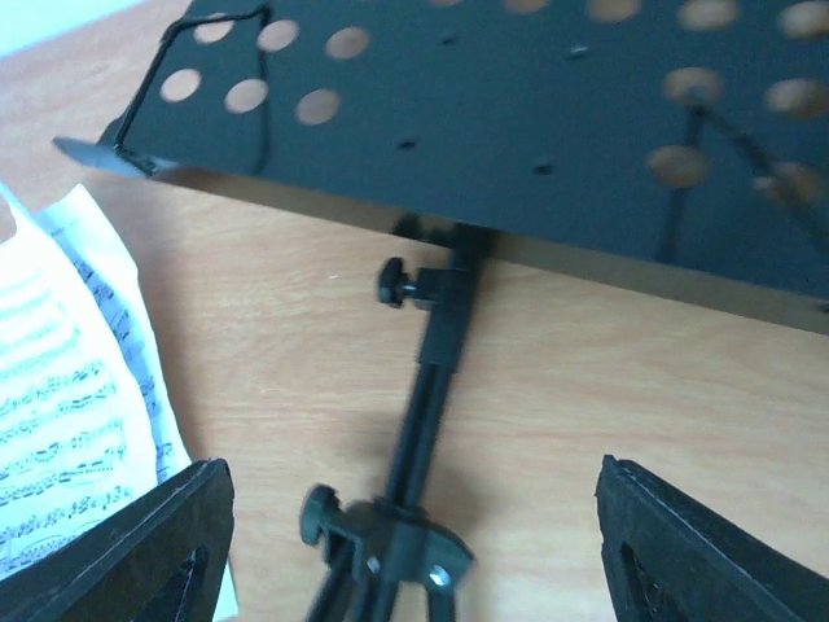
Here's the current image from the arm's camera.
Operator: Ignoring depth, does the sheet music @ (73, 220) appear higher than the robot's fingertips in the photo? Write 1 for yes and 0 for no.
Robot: 1
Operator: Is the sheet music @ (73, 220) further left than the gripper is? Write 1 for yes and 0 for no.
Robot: 1
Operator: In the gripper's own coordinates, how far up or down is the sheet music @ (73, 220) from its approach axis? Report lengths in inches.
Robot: Down: 1.0 in
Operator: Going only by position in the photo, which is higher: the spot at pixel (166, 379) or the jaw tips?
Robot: The spot at pixel (166, 379)
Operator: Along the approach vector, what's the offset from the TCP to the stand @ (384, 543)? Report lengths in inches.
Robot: 2.5 in
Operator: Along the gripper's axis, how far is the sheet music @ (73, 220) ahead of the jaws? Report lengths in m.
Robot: 0.262 m
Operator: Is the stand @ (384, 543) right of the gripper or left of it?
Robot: Left
